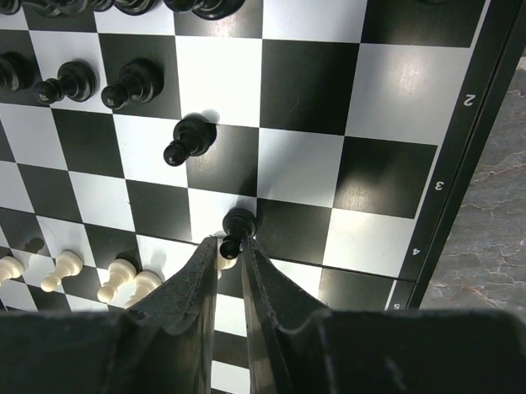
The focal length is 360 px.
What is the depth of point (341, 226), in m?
0.153
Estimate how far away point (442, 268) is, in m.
0.169
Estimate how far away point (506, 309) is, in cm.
17.1
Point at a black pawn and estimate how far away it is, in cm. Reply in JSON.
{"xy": [72, 84], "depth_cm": 14.0}
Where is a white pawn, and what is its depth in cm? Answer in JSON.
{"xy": [70, 264], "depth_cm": 20.9}
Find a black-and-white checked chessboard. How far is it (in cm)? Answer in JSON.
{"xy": [335, 83], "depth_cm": 12.3}
